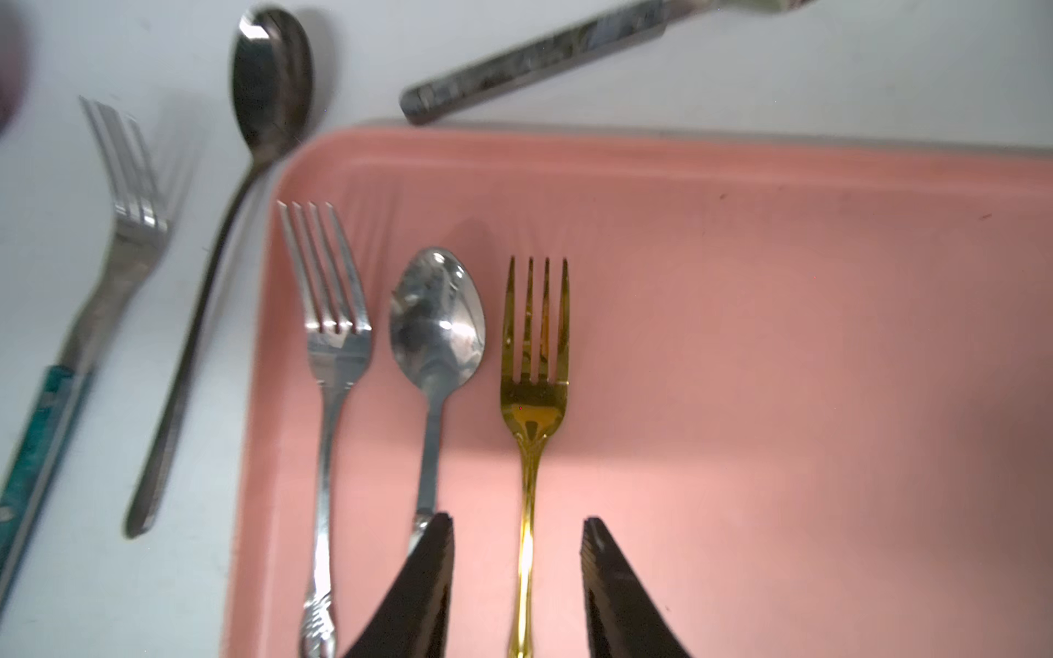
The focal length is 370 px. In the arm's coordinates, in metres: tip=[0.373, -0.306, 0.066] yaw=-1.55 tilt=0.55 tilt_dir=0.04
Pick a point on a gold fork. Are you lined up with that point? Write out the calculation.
Gold fork: at (532, 401)
Going straight down, the gripper lands at: (522, 469)
Gap right in the image ≈ 0.005 m
Gap up in the image ≈ 0.025 m
Image right, in the arm's axes = (cos(yaw), sin(yaw)) = (cos(-1.55), sin(-1.55)) = (0.021, -1.000)
Image up, in the arm's axes = (-sin(yaw), cos(yaw)) = (1.000, 0.021)
Move = gap right * image right + gap up * image up = 0.005 * (0.021, -1.000) + 0.025 * (1.000, 0.021) = (0.025, -0.004) m
Goal = tip + move = (0.373, -0.306) + (0.025, -0.004) = (0.398, -0.310) m
Length of the move = sqrt(0.025^2 + (-0.004)^2) = 0.025 m
Lined up (within 0.02 m)? 0.025 >= 0.02, so no
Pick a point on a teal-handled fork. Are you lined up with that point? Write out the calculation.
Teal-handled fork: at (140, 229)
Going straight down, the gripper lands at: (522, 469)
Gap right in the image ≈ -0.169 m
Gap up in the image ≈ 0.095 m
Image right, in the arm's axes = (cos(yaw), sin(yaw)) = (cos(-1.55), sin(-1.55)) = (0.021, -1.000)
Image up, in the arm's axes = (-sin(yaw), cos(yaw)) = (1.000, 0.021)
Move = gap right * image right + gap up * image up = -0.169 * (0.021, -1.000) + 0.095 * (1.000, 0.021) = (0.091, 0.171) m
Goal = tip + move = (0.373, -0.306) + (0.091, 0.171) = (0.464, -0.135) m
Length of the move = sqrt(0.091^2 + 0.171^2) = 0.194 m
Lined up (within 0.02 m)? 0.194 >= 0.02, so no
